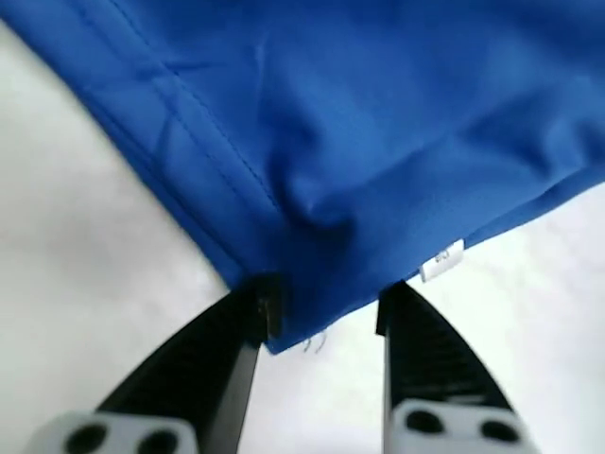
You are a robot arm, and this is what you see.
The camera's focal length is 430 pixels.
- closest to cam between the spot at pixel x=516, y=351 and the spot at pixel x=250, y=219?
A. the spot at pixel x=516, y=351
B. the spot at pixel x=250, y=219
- B
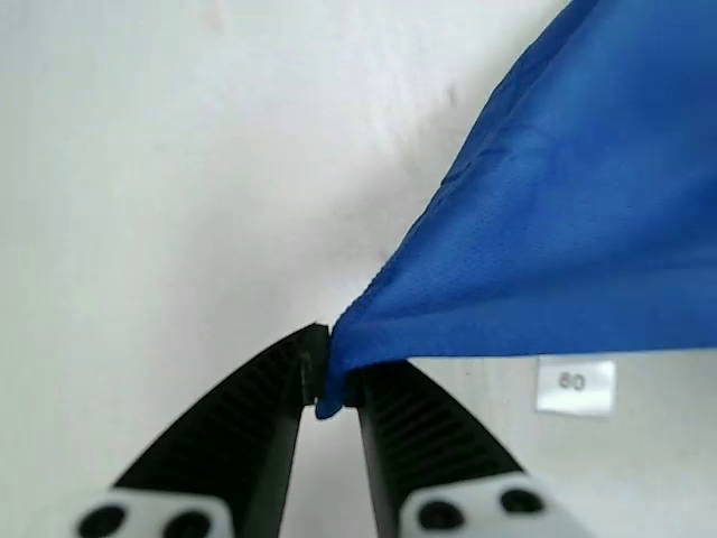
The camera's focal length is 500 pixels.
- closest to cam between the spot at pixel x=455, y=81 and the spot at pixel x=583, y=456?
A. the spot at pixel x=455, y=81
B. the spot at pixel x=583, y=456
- B
